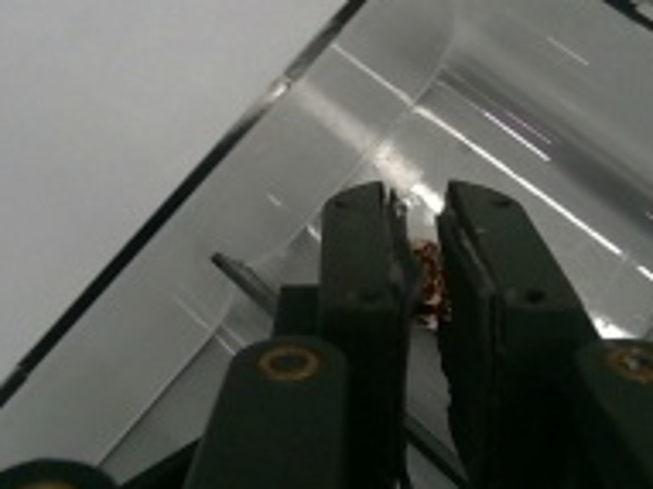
Q: distance from camera to pixel 230,70?
A) 15.6cm B) 32.9cm
A: A)
Q: Estimate the distance from the camera to pixel 333,29.
A) 18.3cm B) 10.2cm C) 5.7cm
A: B)
Q: What is the depth value of pixel 230,258?
A) 23.9cm B) 12.3cm
A: B)
Q: Depth to pixel 52,53, please.
A) 25.3cm B) 16.5cm
A: B)
